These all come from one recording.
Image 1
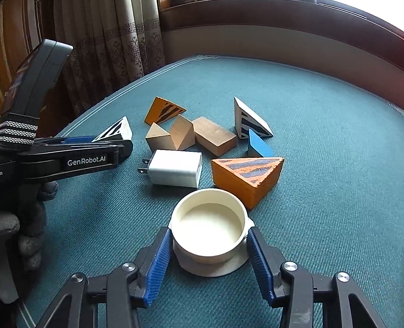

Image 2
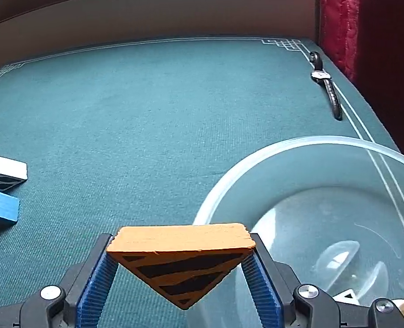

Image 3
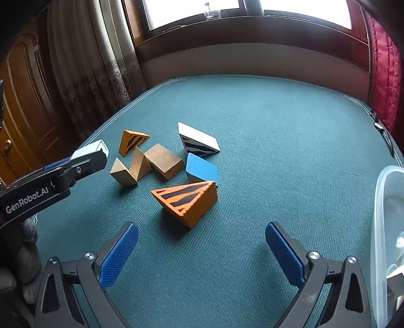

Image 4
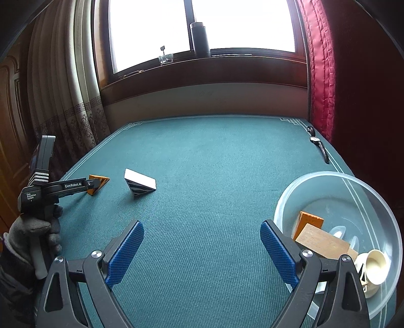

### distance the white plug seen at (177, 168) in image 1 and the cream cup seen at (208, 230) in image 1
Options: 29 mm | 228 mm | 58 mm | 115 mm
58 mm

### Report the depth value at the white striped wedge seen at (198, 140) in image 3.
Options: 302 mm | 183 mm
183 mm

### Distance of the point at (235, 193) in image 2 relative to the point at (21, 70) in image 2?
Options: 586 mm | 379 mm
586 mm

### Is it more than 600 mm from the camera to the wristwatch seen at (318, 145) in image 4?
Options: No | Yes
No

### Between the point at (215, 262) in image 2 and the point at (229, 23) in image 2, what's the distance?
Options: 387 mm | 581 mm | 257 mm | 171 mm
581 mm

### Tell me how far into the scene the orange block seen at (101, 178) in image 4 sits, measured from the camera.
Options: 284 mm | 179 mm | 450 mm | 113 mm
284 mm

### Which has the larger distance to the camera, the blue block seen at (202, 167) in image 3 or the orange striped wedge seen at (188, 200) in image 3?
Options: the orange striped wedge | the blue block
the blue block

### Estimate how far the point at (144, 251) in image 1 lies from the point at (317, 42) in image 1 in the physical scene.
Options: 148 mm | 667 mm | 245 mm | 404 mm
667 mm

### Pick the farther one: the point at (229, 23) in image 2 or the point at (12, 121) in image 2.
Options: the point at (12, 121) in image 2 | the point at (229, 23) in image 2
the point at (229, 23) in image 2

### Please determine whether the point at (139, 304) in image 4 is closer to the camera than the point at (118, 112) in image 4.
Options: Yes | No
Yes

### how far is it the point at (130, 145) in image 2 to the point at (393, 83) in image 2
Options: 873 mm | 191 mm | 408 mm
408 mm

